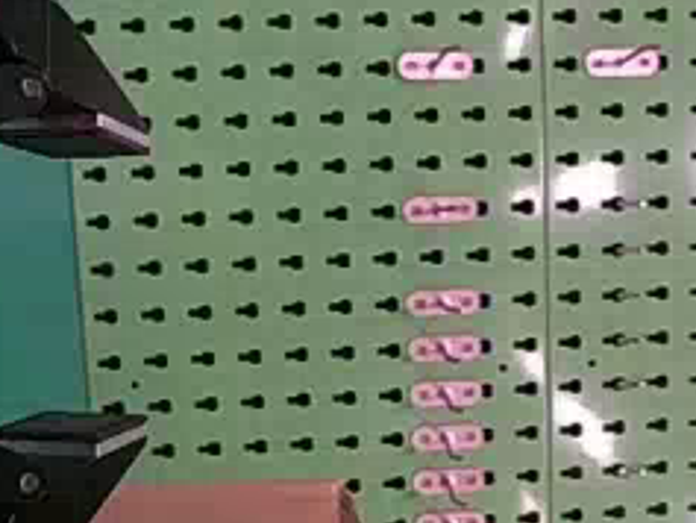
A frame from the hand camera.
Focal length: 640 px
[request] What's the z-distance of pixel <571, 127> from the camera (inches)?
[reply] 25.4
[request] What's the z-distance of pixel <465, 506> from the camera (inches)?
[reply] 26.7
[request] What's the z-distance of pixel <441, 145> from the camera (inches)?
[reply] 25.8
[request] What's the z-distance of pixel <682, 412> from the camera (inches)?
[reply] 25.9
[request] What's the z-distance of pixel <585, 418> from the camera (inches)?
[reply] 26.1
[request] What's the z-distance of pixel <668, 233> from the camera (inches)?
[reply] 25.5
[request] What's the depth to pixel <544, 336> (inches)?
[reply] 26.0
